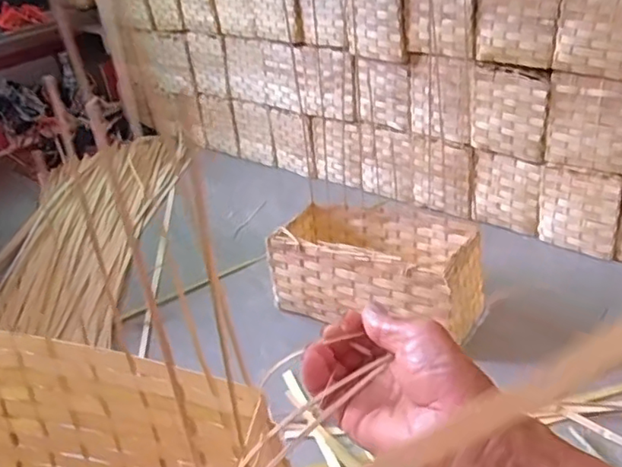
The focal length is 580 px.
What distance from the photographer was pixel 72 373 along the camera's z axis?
0.51 m

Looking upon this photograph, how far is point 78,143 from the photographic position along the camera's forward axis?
97.39 inches

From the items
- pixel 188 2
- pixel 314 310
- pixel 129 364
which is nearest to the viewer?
pixel 129 364

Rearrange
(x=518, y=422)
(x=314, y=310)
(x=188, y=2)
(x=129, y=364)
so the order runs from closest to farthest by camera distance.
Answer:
1. (x=518, y=422)
2. (x=129, y=364)
3. (x=314, y=310)
4. (x=188, y=2)

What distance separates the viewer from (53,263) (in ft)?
5.38

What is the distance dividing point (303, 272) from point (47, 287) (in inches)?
30.66

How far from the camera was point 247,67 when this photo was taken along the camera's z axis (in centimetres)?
194.0

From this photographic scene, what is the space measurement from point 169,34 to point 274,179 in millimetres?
676

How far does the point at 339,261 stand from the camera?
120.0 cm

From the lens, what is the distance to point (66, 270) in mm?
1620

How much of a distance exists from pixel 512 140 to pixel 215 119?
1.14 meters

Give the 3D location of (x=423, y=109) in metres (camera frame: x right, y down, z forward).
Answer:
(0.299, -0.331, 1.558)

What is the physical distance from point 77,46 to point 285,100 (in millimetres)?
1182

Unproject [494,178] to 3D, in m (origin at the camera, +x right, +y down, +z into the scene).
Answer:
(0.470, -0.141, 1.496)

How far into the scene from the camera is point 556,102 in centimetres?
131.7

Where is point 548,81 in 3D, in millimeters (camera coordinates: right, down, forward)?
(532, -339, 1309)

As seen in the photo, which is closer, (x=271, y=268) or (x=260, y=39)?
(x=271, y=268)

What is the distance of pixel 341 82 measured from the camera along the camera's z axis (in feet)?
5.55

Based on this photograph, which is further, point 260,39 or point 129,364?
point 260,39

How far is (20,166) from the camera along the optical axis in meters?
2.15

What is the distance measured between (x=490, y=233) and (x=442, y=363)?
50.43 inches

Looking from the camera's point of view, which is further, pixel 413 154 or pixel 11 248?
pixel 11 248

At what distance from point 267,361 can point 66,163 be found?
1496 mm
